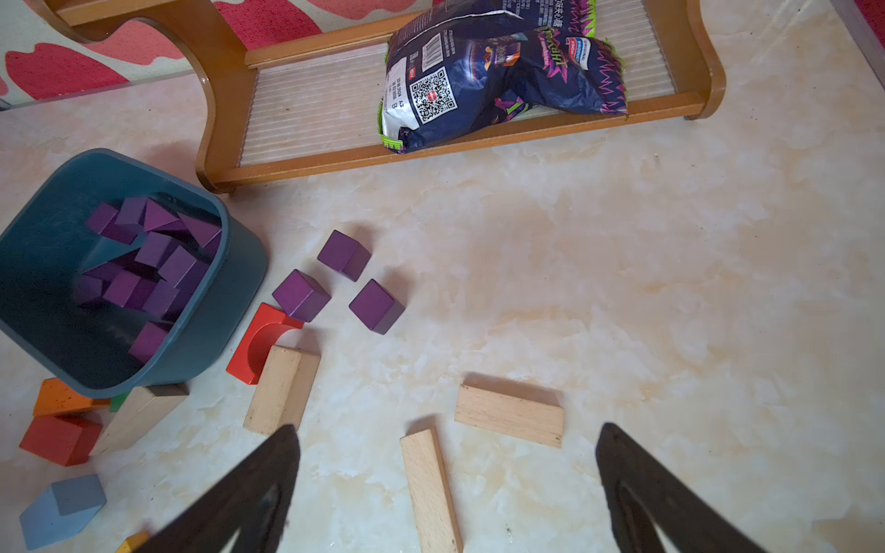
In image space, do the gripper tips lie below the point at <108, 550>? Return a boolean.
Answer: false
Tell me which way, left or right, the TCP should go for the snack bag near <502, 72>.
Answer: right
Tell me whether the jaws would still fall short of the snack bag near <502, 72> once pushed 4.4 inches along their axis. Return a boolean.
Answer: true
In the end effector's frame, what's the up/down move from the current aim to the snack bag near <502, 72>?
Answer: up 4.2 inches
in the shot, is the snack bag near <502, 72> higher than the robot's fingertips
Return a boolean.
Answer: true
